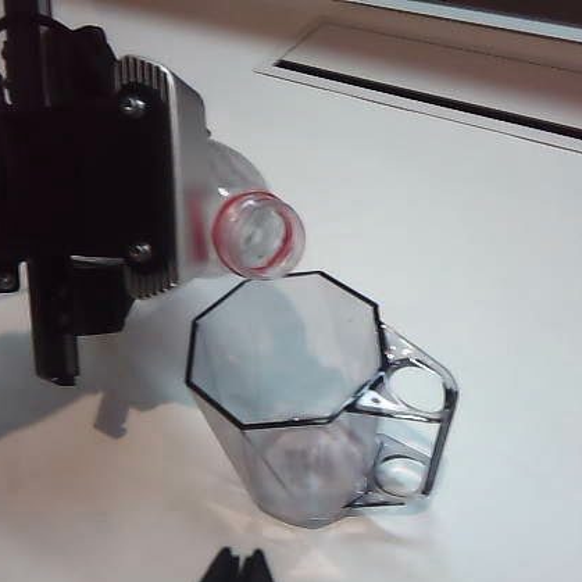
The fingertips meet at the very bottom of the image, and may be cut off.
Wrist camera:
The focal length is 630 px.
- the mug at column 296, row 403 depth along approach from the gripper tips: 7.7 inches.
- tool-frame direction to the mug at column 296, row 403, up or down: Down.
